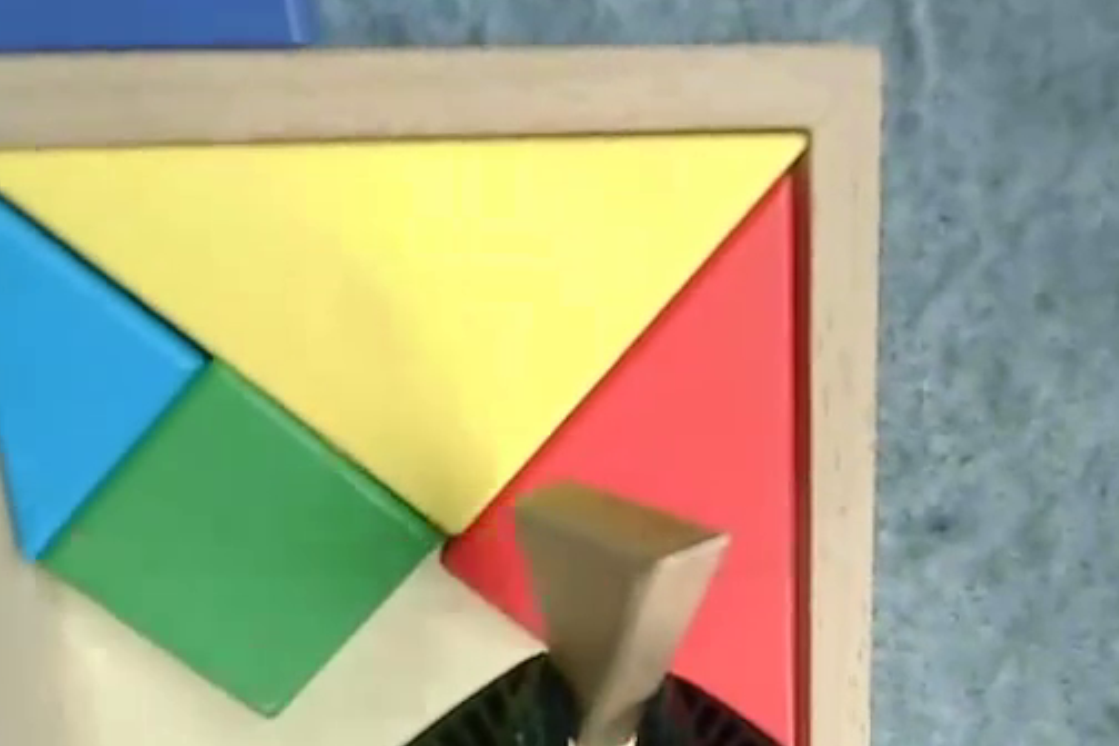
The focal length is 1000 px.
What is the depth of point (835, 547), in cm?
14.5
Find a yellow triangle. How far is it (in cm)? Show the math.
Location: (429, 296)
Edges: (386, 144), (394, 490)
Apparent span = √((394 - 386)² + (490 - 144)²) = 346 px
Actual span ≈ 4.1 cm
Depth = focal length · actual span / apparent span = 1000 · 4.1 / 346 = 11.8 cm
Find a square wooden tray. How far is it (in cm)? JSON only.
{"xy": [154, 96], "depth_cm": 10.9}
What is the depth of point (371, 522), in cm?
12.7
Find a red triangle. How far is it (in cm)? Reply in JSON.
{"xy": [687, 429], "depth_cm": 13.4}
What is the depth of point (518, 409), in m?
0.13
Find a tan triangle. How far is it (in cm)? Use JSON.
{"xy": [636, 596], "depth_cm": 10.4}
